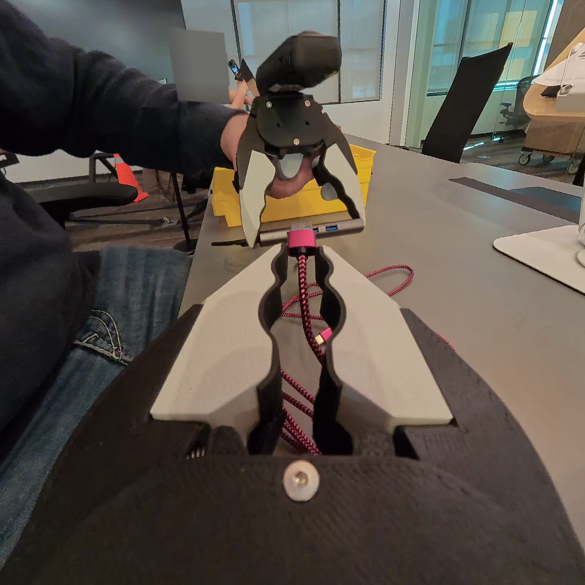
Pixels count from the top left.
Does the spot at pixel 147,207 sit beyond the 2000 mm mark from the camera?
yes
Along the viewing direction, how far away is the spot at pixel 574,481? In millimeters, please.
~163 mm
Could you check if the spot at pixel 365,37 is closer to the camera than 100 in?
no
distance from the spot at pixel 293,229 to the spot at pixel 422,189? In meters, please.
~0.599 m
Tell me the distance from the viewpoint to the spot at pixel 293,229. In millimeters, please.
~155 mm
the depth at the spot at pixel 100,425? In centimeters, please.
~6.4 cm
